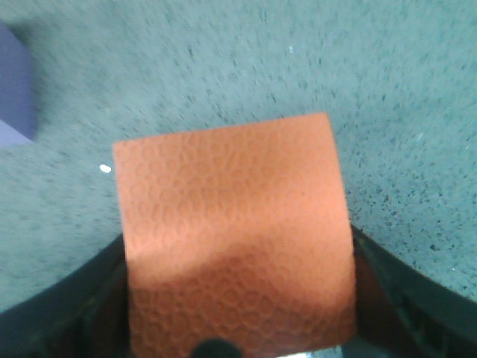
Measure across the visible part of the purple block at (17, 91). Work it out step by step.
Real span: about 6.1 cm
Edge pixels: (17, 41), (17, 143)
Span in the image = 143 - 41 = 102 px
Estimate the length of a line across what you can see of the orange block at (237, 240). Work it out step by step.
Real span: about 5.6 cm
Edge pixels: (126, 251), (349, 230)
Span in the image = sqrt((349 - 126)^2 + (251 - 230)^2) = 224 px
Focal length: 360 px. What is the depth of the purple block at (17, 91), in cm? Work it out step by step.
Distance from the camera = focal length * real span / span in the image = 360 * 6.1 / 102 = 21.5 cm
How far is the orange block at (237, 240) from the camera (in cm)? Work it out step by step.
Distance from the camera = focal length * real span / span in the image = 360 * 5.6 / 224 = 9.0 cm
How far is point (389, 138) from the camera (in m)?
0.22
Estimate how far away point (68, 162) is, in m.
0.21
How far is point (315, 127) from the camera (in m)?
0.10
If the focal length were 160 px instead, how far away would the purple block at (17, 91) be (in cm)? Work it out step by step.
Distance from the camera = focal length * real span / span in the image = 160 * 6.1 / 102 = 9.6 cm
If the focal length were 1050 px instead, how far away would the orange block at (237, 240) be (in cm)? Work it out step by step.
Distance from the camera = focal length * real span / span in the image = 1050 * 5.6 / 224 = 26.2 cm
